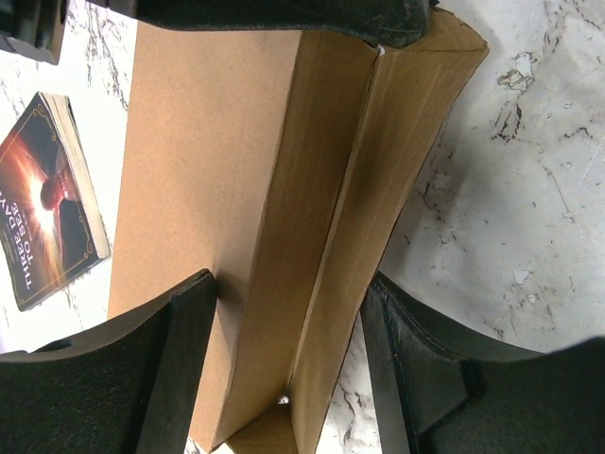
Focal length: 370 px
From the gripper camera's point of view, where exactly is the dark book? Please answer with x, y, z in m using the axes x right, y down, z forward. [-0.229, 0.006, 0.333]
